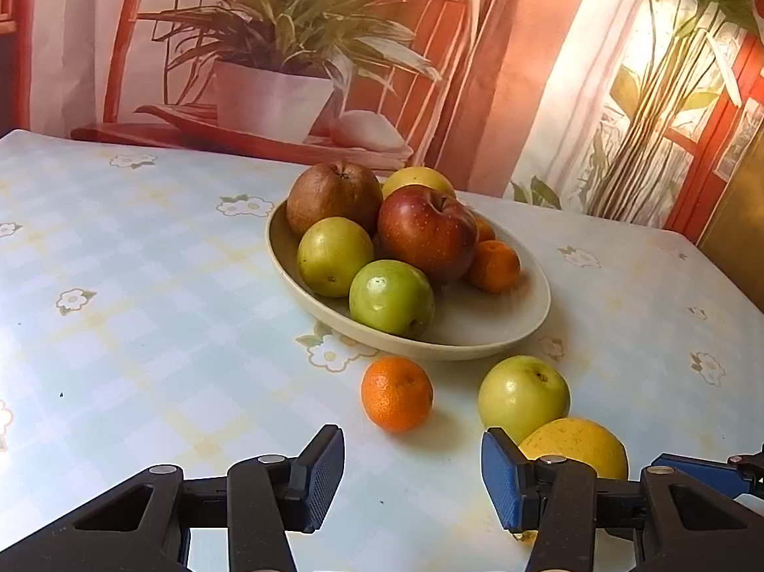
The physical width of the green apple located at (x=392, y=298) comes out to 4.6 cm.
Looking through the camera, the green apple located at (x=392, y=298) is about 25.1 cm away.
The camera sees the yellow fruit located at (x=583, y=441) at a depth of 19.5 cm.
